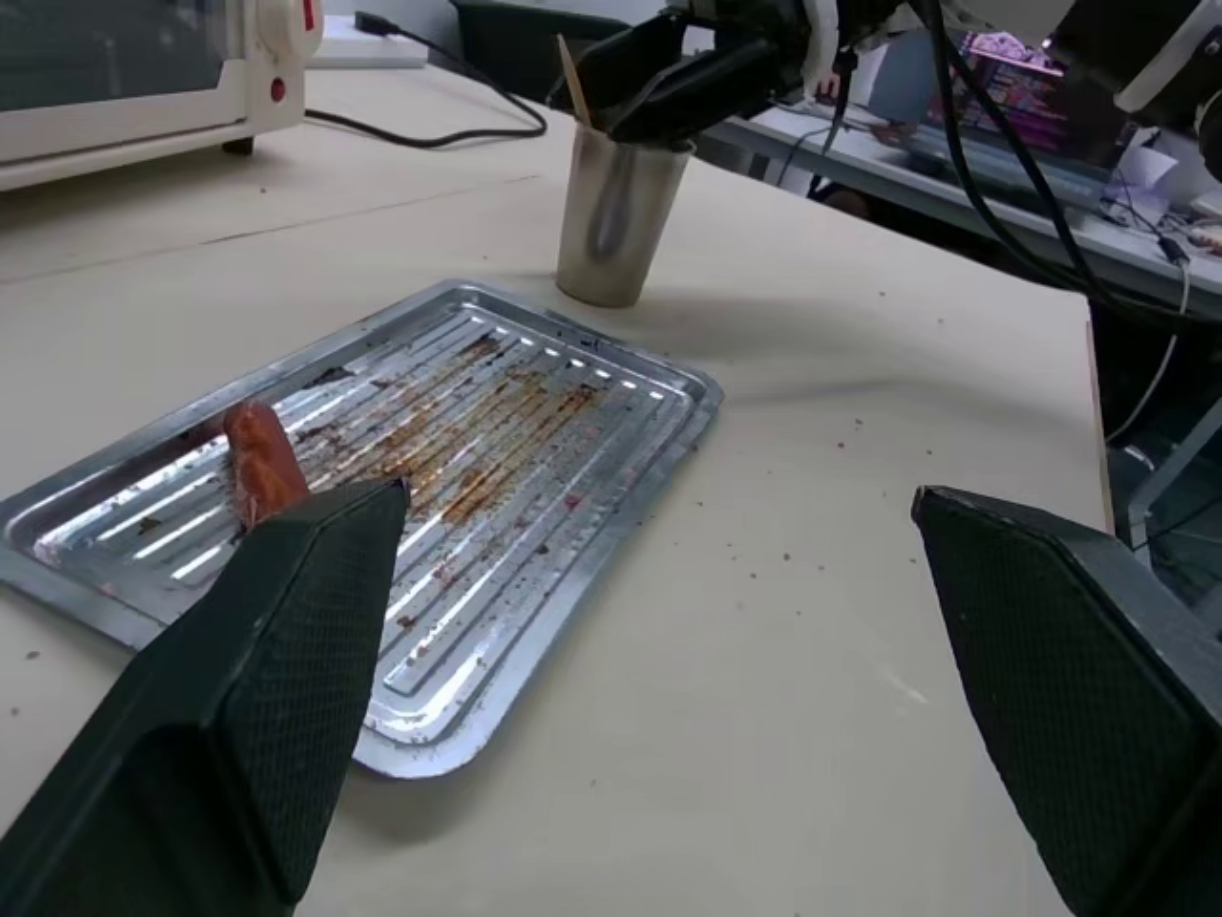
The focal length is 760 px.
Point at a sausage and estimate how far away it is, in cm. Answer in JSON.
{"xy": [264, 459], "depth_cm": 21.7}
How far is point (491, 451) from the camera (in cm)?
26.7
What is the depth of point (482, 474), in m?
0.255
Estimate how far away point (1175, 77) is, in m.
0.291
